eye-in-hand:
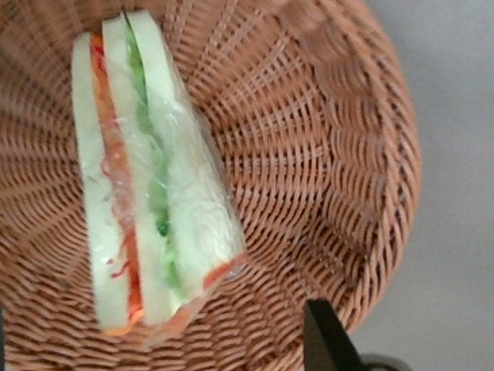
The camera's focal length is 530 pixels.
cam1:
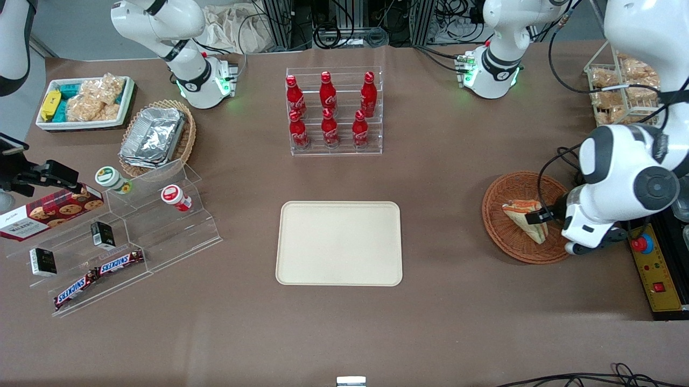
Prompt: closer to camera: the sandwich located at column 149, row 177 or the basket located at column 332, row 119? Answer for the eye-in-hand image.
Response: sandwich

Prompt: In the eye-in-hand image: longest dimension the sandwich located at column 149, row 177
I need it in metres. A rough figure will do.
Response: 0.15

